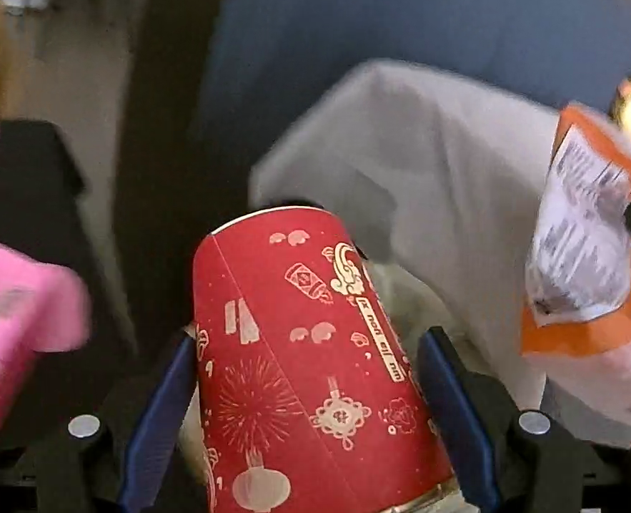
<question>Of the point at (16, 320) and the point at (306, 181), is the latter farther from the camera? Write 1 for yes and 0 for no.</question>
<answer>1</answer>
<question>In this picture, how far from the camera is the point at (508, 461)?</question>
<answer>6.7 centimeters.</answer>
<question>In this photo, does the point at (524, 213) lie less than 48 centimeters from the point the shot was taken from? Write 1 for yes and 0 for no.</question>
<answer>1</answer>
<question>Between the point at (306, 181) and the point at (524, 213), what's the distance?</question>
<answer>26.9 centimeters.</answer>
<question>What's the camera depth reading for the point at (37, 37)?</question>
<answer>172.2 centimeters.</answer>
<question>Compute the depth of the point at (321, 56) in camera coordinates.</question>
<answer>41.4 centimeters.</answer>
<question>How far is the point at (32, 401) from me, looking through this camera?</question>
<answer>20.3 centimeters.</answer>
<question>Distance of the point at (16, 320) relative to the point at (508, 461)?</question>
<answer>22.5 centimeters.</answer>
